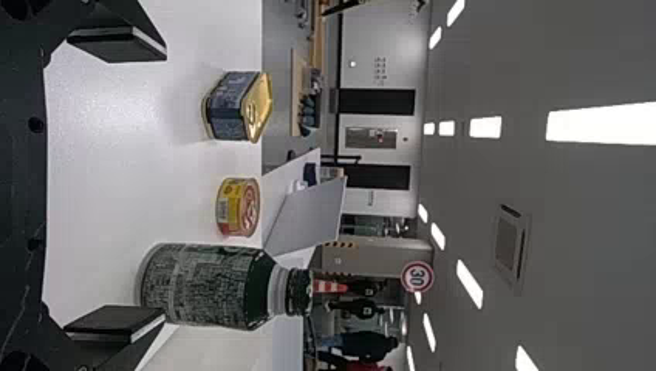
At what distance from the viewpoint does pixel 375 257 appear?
28.234 feet

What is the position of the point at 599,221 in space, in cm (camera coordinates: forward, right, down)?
(251.9, 206.0, 28.6)

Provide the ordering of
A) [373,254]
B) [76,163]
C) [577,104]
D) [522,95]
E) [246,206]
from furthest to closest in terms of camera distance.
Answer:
[373,254] > [522,95] > [577,104] > [246,206] > [76,163]

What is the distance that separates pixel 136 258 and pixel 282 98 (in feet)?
13.420

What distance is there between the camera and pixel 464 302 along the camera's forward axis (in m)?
5.685

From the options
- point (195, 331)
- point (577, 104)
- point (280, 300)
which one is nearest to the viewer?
point (280, 300)

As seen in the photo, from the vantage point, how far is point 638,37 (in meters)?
2.261

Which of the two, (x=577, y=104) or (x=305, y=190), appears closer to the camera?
(x=305, y=190)

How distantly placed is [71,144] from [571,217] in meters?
3.481

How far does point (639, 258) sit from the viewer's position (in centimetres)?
215.8

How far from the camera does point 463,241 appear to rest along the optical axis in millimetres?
6021

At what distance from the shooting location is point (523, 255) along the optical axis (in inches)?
143.81

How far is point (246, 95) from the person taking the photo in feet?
1.168

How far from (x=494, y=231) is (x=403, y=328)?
9318 mm

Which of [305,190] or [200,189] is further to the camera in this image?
[305,190]

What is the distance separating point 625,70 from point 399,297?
36.644 feet

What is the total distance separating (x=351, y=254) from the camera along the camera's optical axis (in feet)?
28.363

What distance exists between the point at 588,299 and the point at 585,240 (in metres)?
0.460

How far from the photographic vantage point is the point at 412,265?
4849 millimetres

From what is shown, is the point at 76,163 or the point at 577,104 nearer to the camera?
the point at 76,163

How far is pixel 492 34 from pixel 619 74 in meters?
3.150

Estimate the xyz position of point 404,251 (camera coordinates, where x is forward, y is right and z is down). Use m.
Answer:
(8.509, 1.935, 1.705)

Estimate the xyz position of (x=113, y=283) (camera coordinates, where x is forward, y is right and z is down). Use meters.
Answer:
(0.244, -0.158, 0.073)
